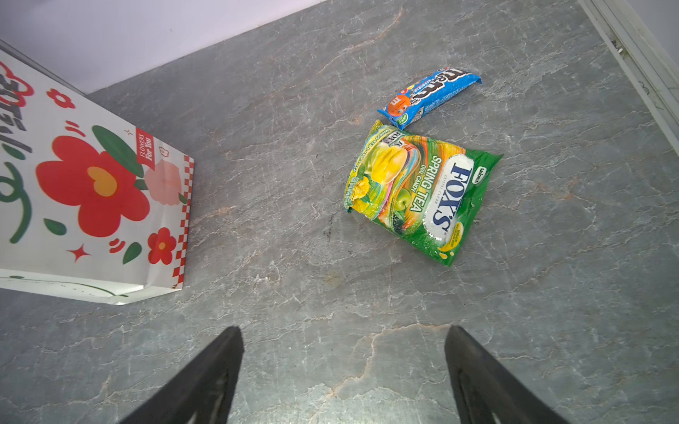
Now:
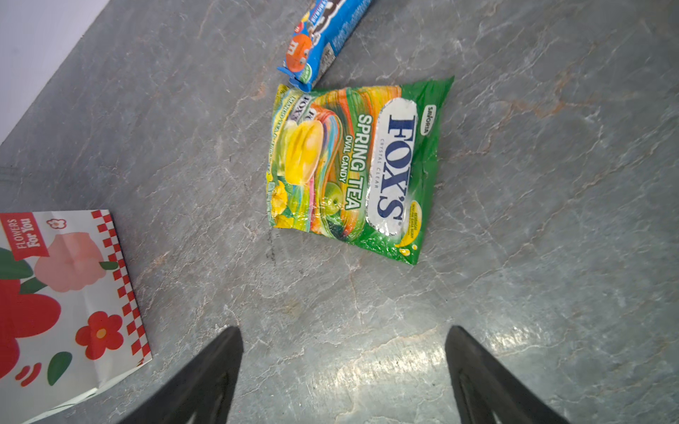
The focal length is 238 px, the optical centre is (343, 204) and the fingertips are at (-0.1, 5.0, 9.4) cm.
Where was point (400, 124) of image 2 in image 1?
[460, 170]
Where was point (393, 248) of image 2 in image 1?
[435, 250]
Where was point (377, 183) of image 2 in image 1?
[436, 201]
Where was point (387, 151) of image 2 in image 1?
[448, 184]
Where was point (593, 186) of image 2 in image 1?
[585, 252]
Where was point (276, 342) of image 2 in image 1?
[309, 303]
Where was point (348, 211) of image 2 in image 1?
[411, 211]
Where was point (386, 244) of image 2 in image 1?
[431, 245]
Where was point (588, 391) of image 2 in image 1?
[563, 402]
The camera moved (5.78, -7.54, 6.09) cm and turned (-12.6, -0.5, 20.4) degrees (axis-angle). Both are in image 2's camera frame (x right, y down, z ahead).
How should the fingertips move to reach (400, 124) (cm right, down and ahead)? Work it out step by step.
Same point in image 1: (460, 170)
Lens distortion: small
With the camera's turn undone = (460, 170) rotated by (12.6, 0.5, -20.4) degrees = (441, 71)
Parallax in y = 71 - 124 = -53 px
Pixels from centre = 71 - 204 = -133 px
Depth = (focal length * move down - pixels from centre * move ahead) / parallax = (238 * (-7.54) - (-133) * 6.09) / (-53) = (-1794.52 - (-809.97)) / (-53) = -984.55 / (-53) = 18.6 cm
Right of the camera: about 4.4 cm
Down from the camera: about -5.8 cm
From the fingertips = (right, down, depth) - fingertips = (4.4, -5.8, 18.6) - (-0.1, 5.0, 9.4) = (4.5, -10.8, 9.2) cm
Would closing now pinch that exact spot? no
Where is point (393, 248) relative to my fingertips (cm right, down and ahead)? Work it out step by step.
Same point in image 1: (435, 250)
Lens distortion: small
With the camera's turn undone = (435, 250) rotated by (12.6, 0.5, -20.4) degrees = (438, 163)
Parallax in y = 163 - 248 = -85 px
Pixels from centre = 163 - 204 = -41 px
Depth = (focal length * move down - pixels from centre * move ahead) / parallax = (238 * (-7.54) - (-41) * 6.09) / (-85) = (-1794.52 - (-249.69)) / (-85) = -1544.83 / (-85) = 18.2 cm
Right of the camera = (x - centre x) * depth / focal length = (393 - 343) * 18.2 / 238 = 3.8 cm
Down from the camera = (y - centre y) * depth / focal length = (248 - 204) * 18.2 / 238 = 3.4 cm
From the fingertips = (right, down, depth) - fingertips = (3.8, 3.4, 18.2) - (-0.1, 5.0, 9.4) = (3.9, -1.6, 8.8) cm
Would closing now pinch that exact spot? no
